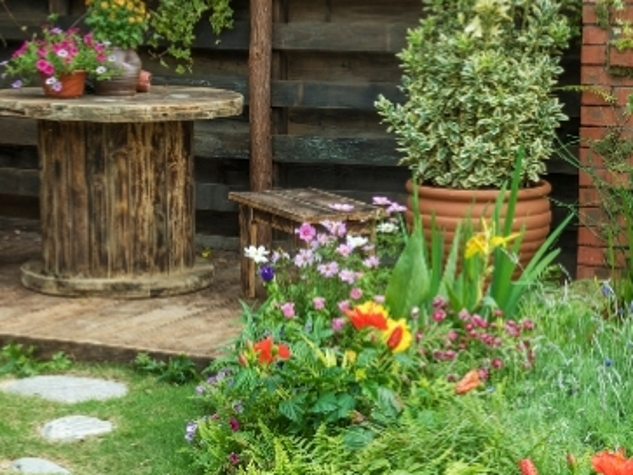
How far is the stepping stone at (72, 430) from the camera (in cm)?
523.4
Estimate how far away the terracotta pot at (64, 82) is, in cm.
689.1
